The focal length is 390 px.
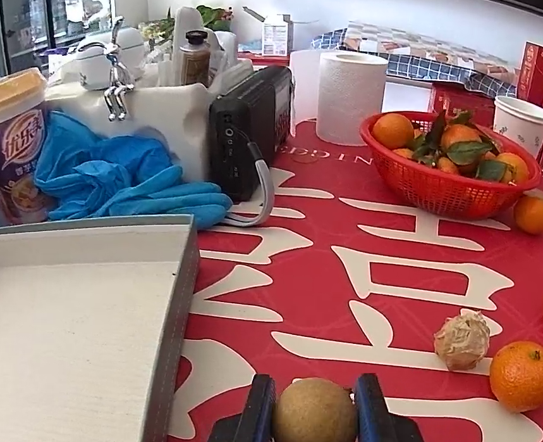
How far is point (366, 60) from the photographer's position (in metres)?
0.406

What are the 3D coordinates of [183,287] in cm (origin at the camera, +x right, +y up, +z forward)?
(-4.7, -3.4, 20.0)

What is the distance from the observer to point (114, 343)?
0.195 m

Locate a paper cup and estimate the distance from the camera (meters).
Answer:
(522, 128), 0.337 meters

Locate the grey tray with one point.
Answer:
(171, 337)

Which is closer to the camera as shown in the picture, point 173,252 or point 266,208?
point 173,252

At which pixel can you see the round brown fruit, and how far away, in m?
(315,421), 0.093 m

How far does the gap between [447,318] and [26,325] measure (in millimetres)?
262

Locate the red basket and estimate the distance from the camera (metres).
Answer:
(449,194), 0.273 metres

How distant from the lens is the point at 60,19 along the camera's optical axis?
172.7 centimetres

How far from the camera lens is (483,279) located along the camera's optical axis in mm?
237

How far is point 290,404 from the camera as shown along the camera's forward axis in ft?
0.321

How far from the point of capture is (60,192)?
11.39 inches

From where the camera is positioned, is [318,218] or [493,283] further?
[318,218]

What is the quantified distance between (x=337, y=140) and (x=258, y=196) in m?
0.149

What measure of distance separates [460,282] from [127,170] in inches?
10.30

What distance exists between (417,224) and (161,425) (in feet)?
0.778

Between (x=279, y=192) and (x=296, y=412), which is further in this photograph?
(x=279, y=192)

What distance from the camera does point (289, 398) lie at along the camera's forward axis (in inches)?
3.93

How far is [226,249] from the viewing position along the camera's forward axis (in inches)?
10.62

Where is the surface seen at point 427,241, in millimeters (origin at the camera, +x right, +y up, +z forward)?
(115, -13, 273)
